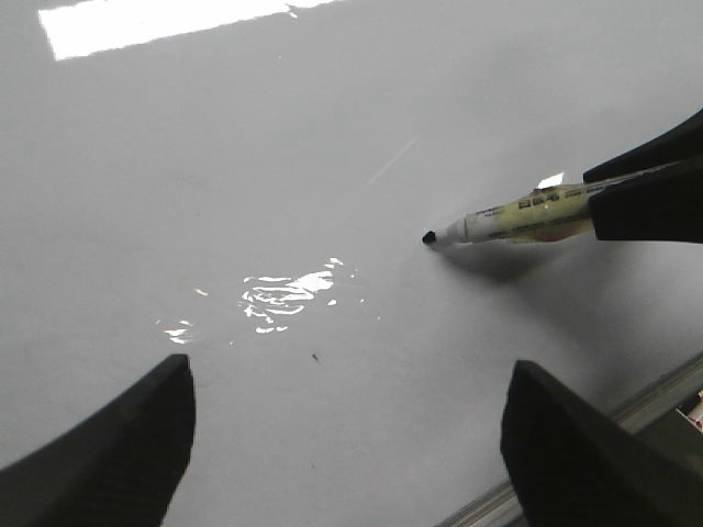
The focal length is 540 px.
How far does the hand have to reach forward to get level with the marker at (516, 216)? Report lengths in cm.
Along the tool axis, the marker at (516, 216) sits beyond the tool tip by 12.9cm.
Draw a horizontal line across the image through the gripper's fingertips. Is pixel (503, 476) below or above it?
Pixel (503, 476) appears below the gripper's fingertips in the image.
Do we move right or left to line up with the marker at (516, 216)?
To line up with the marker at (516, 216), the gripper must shift right.
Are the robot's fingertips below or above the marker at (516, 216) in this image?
The robot's fingertips appear below the marker at (516, 216) in the image.
